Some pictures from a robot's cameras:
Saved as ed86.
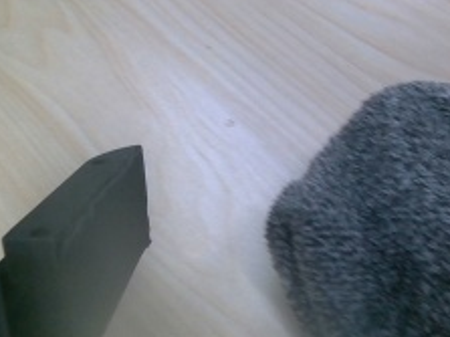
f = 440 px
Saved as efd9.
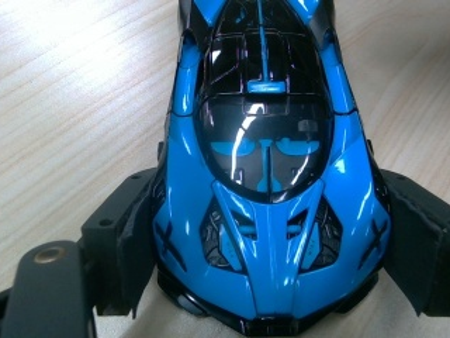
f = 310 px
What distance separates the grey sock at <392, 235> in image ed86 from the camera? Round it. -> The grey sock at <392, 235> in image ed86 lies at roughly 0.13 m from the camera.
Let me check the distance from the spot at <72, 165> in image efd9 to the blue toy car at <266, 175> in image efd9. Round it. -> The straight-line distance between the spot at <72, 165> in image efd9 and the blue toy car at <266, 175> in image efd9 is 0.08 m.
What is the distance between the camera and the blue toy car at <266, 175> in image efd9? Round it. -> The blue toy car at <266, 175> in image efd9 is at a depth of 0.08 m.
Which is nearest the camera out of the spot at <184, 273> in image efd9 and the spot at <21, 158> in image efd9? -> In the comparison between the spot at <184, 273> in image efd9 and the spot at <21, 158> in image efd9, the closer to the camera is the spot at <184, 273> in image efd9.
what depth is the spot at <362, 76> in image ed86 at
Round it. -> The z-distance from the camera to the spot at <362, 76> in image ed86 is 0.19 m.
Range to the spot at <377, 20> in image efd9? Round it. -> The camera is separated from the spot at <377, 20> in image efd9 by 0.16 m.
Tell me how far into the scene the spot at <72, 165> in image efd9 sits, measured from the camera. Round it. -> The depth of the spot at <72, 165> in image efd9 is 0.12 m.
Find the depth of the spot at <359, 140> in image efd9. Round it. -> Looking through the camera, the spot at <359, 140> in image efd9 is about 0.08 m away.
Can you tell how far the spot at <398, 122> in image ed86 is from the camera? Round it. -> Seen from the camera, the spot at <398, 122> in image ed86 lies at a depth of 0.15 m.
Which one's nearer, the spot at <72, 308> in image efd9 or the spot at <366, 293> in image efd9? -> Of the spot at <72, 308> in image efd9 and the spot at <366, 293> in image efd9, the one in front from the camera's view is the spot at <72, 308> in image efd9.
